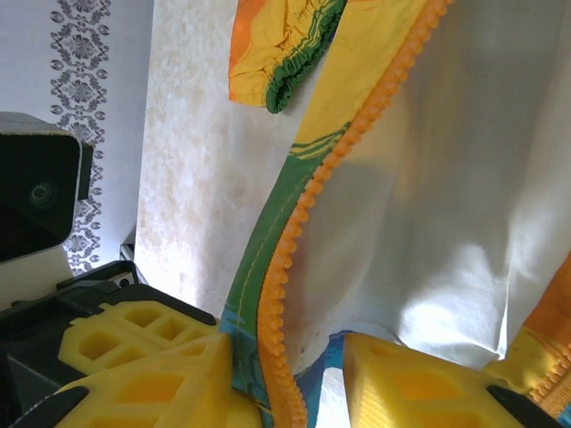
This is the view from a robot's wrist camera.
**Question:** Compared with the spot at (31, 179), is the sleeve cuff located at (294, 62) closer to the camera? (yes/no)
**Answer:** no

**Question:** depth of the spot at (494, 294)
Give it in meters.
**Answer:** 0.126

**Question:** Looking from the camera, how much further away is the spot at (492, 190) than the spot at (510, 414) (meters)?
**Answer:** 0.068

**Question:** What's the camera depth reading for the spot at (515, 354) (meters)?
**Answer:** 0.142

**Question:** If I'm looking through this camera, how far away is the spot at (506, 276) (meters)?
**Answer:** 0.122

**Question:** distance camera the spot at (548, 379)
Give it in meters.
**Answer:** 0.131

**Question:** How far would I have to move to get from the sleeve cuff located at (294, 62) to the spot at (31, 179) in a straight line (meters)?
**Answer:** 0.170

